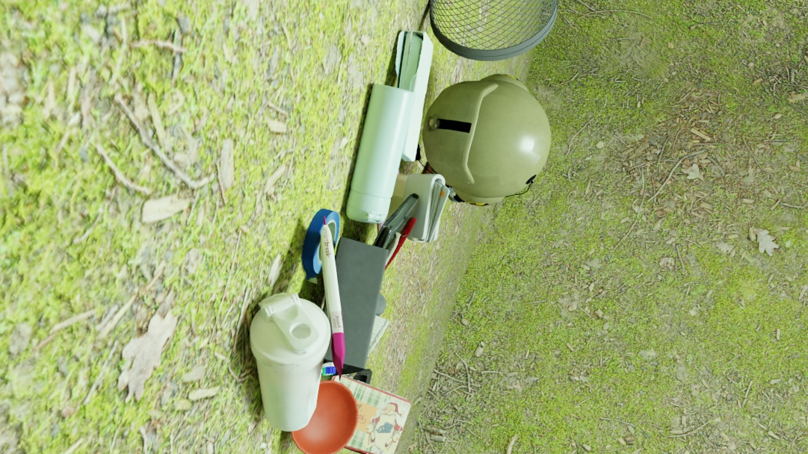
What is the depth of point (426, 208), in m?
1.161
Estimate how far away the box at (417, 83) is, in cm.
108.7
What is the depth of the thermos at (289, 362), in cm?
85.8
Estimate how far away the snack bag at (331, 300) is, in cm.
85.4
